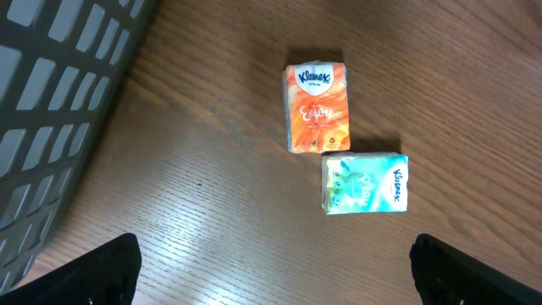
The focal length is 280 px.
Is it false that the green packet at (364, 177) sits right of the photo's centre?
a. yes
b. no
b
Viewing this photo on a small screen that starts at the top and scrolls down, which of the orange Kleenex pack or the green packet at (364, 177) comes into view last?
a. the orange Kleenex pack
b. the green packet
b
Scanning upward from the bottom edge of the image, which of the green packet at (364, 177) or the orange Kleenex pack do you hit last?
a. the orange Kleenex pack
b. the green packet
a
